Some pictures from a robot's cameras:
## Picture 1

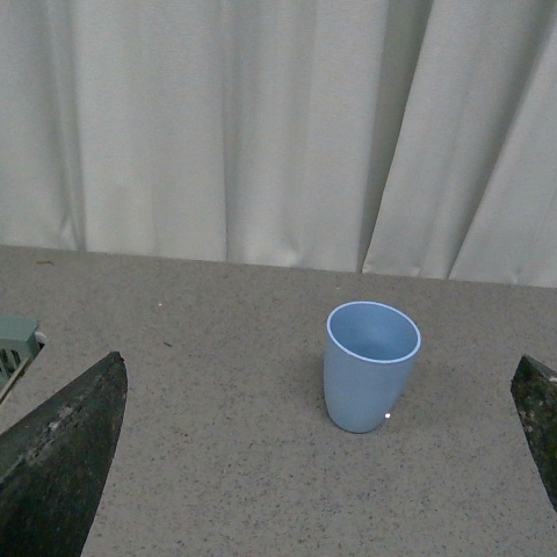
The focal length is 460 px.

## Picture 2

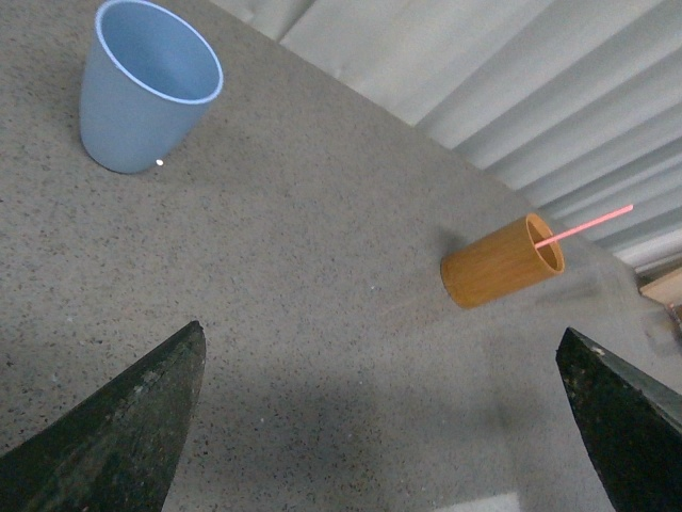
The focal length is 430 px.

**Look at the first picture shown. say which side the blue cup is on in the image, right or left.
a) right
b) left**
a

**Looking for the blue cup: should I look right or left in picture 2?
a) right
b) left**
b

